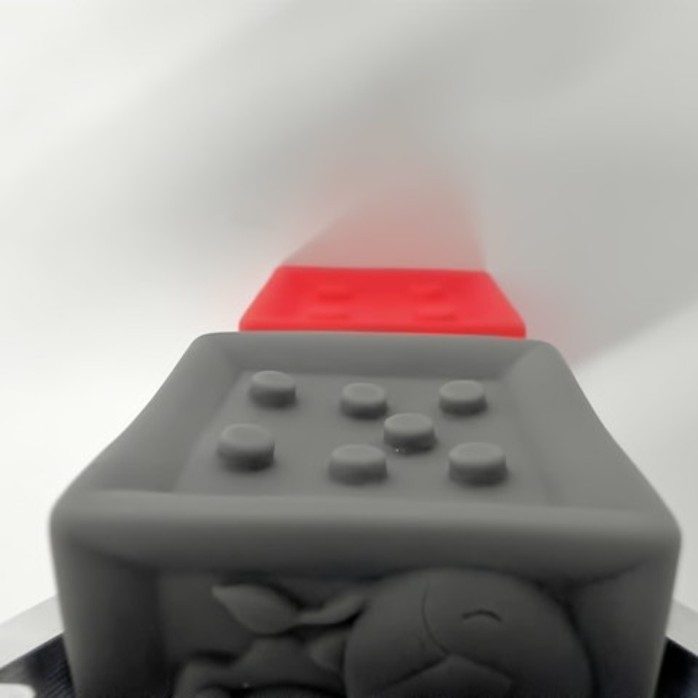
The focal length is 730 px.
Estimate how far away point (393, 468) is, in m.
0.079
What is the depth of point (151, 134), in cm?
18.0
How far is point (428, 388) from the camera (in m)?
0.098
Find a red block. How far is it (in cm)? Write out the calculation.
Location: (435, 301)
Opposite edges: (257, 297), (511, 304)
Span in the image = sqrt((511 - 257)^2 + (304 - 297)^2) = 254 px
True span ≈ 5.5 cm
Depth = focal length * true span / span in the image = 730 * 5.5 / 254 = 15.8 cm
